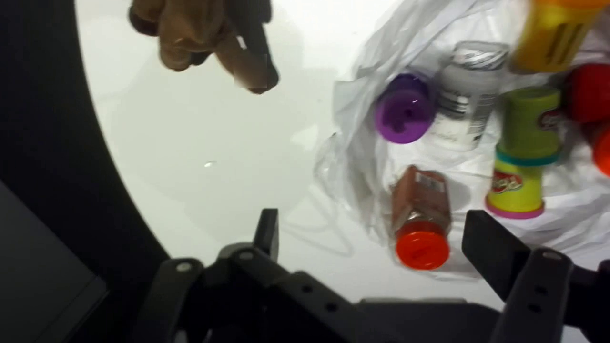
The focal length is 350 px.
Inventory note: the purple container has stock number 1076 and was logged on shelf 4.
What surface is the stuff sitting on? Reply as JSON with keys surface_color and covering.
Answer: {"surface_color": "white", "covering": "crinkled white plastic under the items"}
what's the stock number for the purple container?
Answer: The purple container's stock number is 1076.
what is distance of the green can at pixel (529, 121) to the camera
Answer: 281 millimetres
What depth does the camera see the orange-yellow can at pixel (548, 40) at?
Answer: 251 millimetres
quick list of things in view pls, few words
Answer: bottles, colourful tubs, white plastic, black gripper
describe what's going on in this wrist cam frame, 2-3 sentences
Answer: Several small, colourful containers and bottles are grouped on crinkled white plastic on the right side of a white surface. Black gripper parts show along the bottom edge, and brown finger-like shapes reach in at the top. The left side of the surface is mostly clear.
From the camera, how far is the white bottle at pixel (462, 102)?
Answer: 283 millimetres
Which sits closer to the camera, the yellow can at pixel (517, 188) or the point at (414, 294), in this frame?
Answer: the yellow can at pixel (517, 188)
